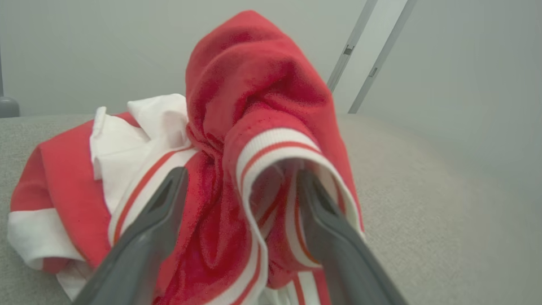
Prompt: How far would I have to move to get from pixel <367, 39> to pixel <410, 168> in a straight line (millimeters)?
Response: approx 777 mm

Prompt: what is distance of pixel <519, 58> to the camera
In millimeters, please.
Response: Estimated at 687 mm.

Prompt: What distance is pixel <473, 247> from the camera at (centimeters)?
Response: That's 32.3 cm.

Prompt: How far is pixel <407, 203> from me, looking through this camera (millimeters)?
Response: Maybe 351 mm.

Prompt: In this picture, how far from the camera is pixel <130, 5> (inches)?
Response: Maybe 20.6 in.

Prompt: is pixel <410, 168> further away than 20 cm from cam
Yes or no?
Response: Yes

